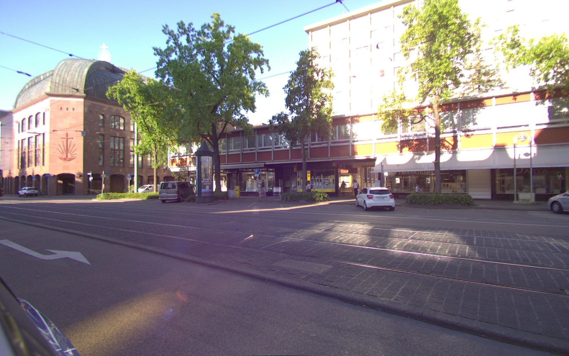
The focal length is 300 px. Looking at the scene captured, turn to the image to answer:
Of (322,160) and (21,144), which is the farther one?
(21,144)

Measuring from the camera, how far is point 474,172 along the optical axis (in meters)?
24.6

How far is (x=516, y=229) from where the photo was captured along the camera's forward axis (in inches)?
380

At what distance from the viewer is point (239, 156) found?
35580 mm

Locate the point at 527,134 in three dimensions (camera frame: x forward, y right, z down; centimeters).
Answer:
(1896, 1590, -264)

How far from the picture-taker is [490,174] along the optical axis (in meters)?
24.0

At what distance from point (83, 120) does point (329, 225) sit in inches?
2096

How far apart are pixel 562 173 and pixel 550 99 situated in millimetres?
8645

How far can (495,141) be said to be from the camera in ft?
72.4

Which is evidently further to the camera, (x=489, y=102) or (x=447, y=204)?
(x=489, y=102)

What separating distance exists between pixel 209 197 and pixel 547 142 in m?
25.6

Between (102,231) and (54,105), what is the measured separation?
52056 mm

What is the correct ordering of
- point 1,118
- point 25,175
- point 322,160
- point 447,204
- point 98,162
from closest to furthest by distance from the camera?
point 447,204 < point 322,160 < point 98,162 < point 25,175 < point 1,118

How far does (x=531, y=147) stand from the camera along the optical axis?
742 inches

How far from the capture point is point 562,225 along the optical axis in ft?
36.6

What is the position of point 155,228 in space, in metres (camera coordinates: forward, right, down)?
(9.83, -4.16, 1.65)

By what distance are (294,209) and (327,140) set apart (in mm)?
8246

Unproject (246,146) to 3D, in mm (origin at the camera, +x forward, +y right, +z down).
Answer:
(35167, -4011, -3450)

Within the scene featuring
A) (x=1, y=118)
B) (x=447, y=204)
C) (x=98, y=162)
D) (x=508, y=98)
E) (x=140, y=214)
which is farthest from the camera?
(x=1, y=118)

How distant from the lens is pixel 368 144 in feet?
90.4

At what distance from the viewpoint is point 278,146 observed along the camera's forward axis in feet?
108

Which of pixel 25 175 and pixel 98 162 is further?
pixel 25 175

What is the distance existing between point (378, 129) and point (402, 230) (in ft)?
66.1
